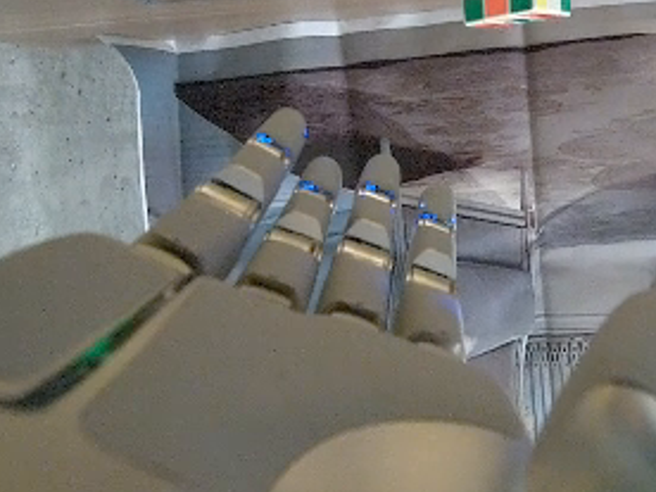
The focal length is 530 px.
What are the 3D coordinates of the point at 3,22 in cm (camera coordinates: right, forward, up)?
(-29.5, 54.2, 19.6)

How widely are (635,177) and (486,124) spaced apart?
200mm

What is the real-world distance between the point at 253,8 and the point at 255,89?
17.5 cm

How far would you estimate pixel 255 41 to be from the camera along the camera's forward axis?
70.2cm

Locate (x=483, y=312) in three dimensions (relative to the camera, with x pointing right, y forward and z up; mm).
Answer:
(206, 670, -80)

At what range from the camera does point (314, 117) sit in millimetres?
699

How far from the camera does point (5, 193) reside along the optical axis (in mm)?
669

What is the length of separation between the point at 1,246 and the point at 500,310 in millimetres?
579

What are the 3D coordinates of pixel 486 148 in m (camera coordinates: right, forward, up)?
(0.203, 0.638, 0.115)

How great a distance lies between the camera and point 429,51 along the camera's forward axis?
64.6 cm

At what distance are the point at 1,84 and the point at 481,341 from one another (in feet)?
2.09

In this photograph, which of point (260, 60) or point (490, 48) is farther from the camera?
point (260, 60)

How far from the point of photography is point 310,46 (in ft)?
2.24

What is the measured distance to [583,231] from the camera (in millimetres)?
631

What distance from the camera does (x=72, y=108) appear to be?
0.81 m

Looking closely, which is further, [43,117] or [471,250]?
[43,117]

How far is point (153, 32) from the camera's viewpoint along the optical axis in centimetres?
65.0

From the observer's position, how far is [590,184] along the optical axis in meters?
0.62

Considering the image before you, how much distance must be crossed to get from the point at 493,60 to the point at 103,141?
1.984 feet

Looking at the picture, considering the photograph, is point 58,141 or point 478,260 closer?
point 478,260

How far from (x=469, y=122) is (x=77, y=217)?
55.0 cm
